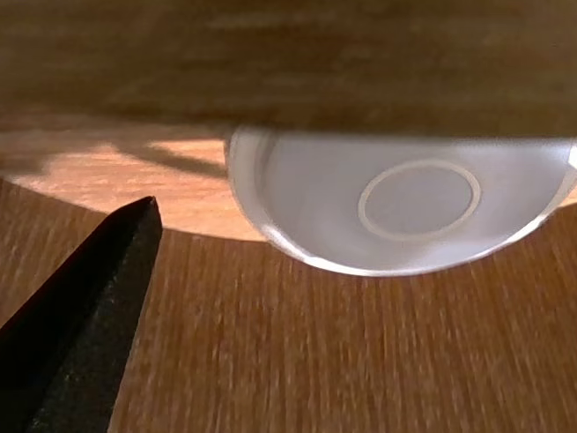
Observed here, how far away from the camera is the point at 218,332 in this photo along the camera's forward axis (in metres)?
0.197

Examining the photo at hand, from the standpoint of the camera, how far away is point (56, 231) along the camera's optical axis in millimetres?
199

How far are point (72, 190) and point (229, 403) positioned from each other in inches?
3.50

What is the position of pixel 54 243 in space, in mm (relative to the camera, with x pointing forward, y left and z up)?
(196, 77, -9)

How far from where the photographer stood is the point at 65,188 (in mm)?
201

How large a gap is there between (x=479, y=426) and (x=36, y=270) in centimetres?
14.8

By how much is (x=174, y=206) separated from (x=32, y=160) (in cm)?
4.7

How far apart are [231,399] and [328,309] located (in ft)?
0.154

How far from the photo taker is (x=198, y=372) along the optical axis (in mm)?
187

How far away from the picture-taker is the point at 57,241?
19.7 centimetres

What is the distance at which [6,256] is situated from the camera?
185 mm

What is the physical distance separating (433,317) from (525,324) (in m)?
0.031

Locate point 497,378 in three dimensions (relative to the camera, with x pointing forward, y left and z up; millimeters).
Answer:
(182, -68, -53)

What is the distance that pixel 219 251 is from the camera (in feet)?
0.716

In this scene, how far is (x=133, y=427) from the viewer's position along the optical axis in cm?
17.1

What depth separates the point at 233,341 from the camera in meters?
0.197

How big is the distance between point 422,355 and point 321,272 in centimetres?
4.9

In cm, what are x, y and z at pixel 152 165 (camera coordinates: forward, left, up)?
(19.3, 4.4, 1.6)
